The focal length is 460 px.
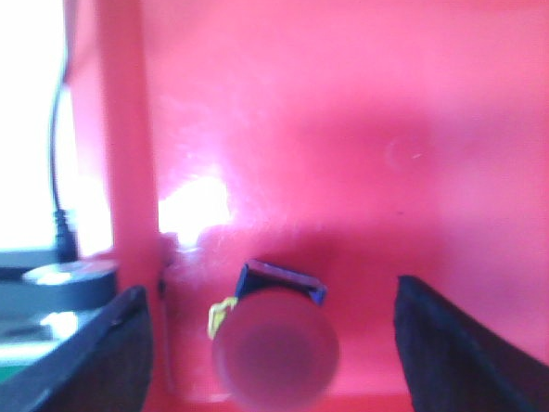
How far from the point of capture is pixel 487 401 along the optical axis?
0.07 metres

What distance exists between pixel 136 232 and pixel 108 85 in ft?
0.20

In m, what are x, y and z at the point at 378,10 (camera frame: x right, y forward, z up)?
(0.046, 0.200, 0.086)

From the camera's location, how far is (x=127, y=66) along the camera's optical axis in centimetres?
19.0

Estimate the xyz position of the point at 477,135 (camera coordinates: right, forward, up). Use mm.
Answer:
(90, 206, 31)

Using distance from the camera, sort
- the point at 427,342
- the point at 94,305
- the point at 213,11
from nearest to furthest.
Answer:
the point at 427,342 < the point at 94,305 < the point at 213,11

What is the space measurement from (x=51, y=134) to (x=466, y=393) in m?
0.19

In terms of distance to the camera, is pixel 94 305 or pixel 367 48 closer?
pixel 94 305

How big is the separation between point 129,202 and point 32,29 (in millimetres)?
90

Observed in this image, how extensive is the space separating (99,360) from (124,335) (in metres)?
0.01

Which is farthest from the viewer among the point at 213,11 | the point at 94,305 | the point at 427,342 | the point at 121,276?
the point at 213,11

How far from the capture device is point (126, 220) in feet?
0.60

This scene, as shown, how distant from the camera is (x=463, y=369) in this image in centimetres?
8.2

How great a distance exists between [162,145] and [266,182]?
4.9 cm

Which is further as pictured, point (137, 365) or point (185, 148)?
point (185, 148)

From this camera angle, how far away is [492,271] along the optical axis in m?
0.21

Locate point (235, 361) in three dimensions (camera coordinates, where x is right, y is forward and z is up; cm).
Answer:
(-1.1, 13.2, -4.4)

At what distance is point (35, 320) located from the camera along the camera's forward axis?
13.7cm

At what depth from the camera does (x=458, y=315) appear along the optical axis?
9.3cm

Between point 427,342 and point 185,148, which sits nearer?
point 427,342

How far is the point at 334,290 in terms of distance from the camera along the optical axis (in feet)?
0.68

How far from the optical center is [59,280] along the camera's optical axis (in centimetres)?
13.8

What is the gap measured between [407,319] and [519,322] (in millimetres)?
135
